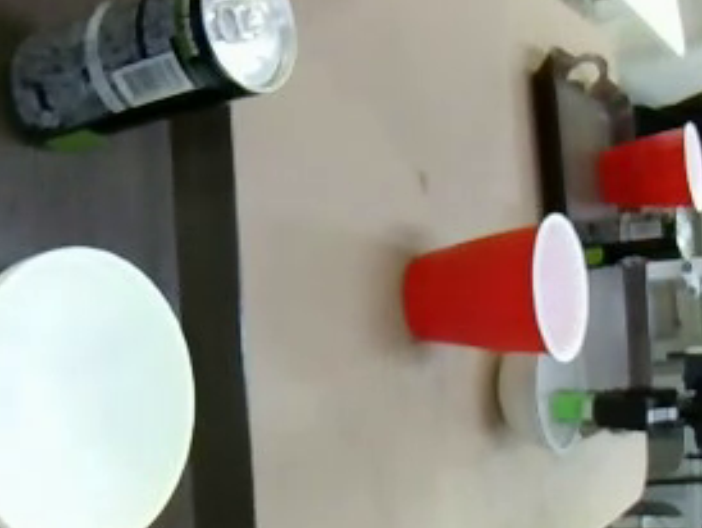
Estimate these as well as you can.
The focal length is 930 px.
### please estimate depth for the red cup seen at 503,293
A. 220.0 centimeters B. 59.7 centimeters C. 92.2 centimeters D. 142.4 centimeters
B

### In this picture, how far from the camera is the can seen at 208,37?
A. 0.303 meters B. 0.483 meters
A

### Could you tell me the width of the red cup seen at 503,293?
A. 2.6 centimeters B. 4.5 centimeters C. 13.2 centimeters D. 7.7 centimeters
D

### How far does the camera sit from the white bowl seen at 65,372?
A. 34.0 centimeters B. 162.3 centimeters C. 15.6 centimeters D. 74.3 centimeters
A

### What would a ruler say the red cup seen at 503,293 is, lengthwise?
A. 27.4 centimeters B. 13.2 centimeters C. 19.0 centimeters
B

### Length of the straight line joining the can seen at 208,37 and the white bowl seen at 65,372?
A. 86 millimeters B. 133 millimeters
B

